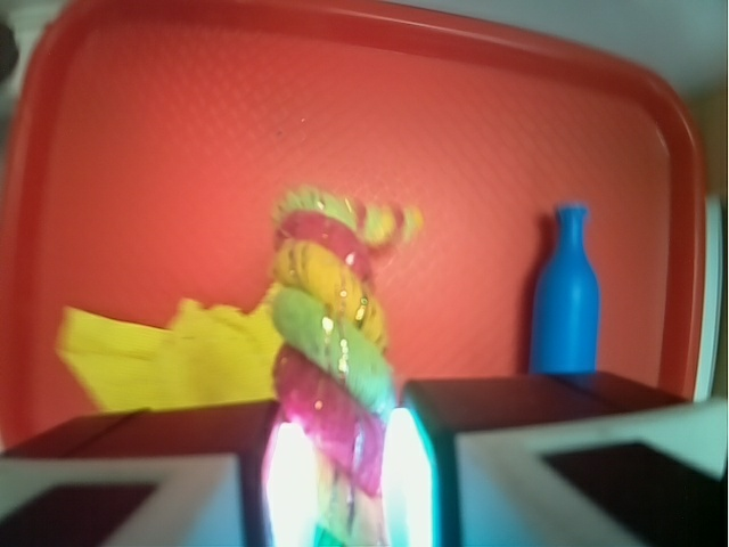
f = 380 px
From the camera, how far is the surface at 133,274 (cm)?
Around 19.7 cm
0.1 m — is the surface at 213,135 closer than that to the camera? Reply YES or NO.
NO
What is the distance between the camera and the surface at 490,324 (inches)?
Around 8.4 in
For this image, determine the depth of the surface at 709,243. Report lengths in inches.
Around 8.9 in
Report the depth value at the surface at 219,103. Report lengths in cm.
Around 19.7 cm
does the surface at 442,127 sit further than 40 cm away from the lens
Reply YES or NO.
NO
